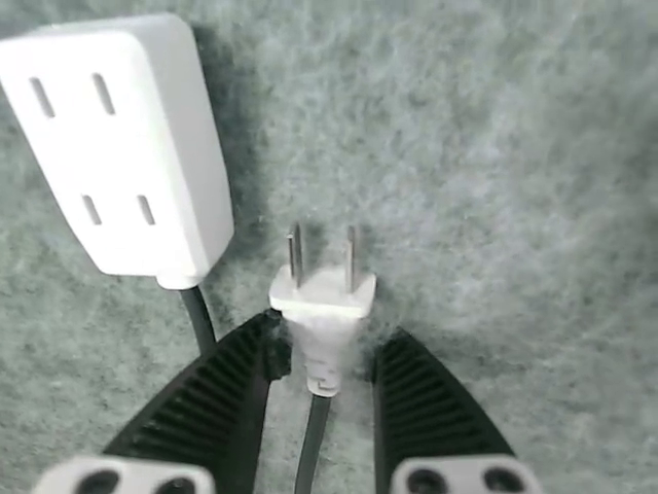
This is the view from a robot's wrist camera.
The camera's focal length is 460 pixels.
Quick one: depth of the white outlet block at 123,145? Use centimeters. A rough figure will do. About 8 cm
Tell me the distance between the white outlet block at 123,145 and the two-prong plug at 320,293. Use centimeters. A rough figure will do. About 5 cm
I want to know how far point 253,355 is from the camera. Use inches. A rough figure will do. About 4 in
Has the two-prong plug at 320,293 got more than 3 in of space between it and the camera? Yes
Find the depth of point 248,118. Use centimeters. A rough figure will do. About 10 cm
